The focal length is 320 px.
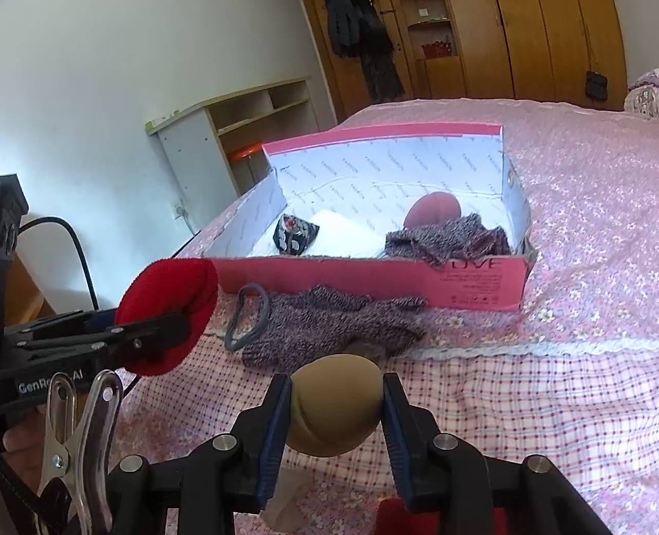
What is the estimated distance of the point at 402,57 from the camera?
268.4cm

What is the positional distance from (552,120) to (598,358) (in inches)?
33.16

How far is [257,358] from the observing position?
21.9 cm

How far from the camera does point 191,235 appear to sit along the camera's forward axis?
1611mm

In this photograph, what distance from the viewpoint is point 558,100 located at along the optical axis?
1.957 metres

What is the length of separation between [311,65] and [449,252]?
333.3 cm

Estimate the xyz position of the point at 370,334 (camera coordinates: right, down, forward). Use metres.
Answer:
(0.024, 0.040, 0.185)

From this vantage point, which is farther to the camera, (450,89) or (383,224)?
(450,89)

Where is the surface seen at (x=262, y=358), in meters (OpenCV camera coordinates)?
(-0.049, 0.065, 0.218)

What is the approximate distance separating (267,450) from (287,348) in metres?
0.137

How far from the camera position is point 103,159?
3.545ft

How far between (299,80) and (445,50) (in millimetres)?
1528

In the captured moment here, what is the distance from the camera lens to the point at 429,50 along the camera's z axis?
7.840ft

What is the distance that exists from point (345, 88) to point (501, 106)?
264.1 centimetres

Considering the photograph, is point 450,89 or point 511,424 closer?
point 511,424

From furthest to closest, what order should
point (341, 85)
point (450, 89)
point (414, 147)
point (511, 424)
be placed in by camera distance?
1. point (341, 85)
2. point (450, 89)
3. point (414, 147)
4. point (511, 424)

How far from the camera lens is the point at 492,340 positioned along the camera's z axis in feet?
0.612

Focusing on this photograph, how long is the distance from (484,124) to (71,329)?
14.84 inches

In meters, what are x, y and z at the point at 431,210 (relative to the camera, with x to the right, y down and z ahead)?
(0.087, -0.050, 0.260)

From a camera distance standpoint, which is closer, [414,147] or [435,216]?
[435,216]

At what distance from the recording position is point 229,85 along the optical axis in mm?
1789

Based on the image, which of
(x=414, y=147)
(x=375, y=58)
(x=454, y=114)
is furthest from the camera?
(x=375, y=58)

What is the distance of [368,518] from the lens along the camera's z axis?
5.03 inches
